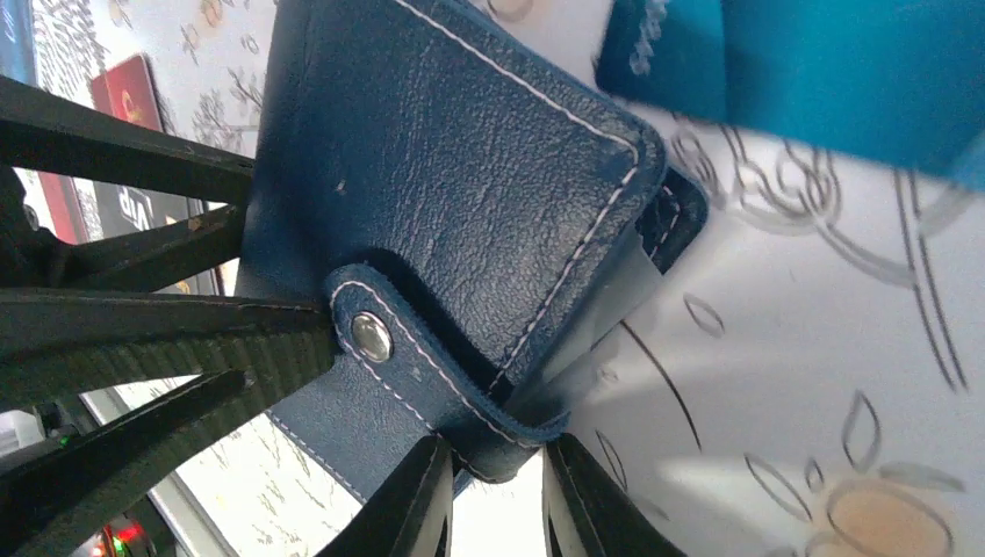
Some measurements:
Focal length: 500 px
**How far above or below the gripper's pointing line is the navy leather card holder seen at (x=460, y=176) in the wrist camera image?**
5.5 cm up

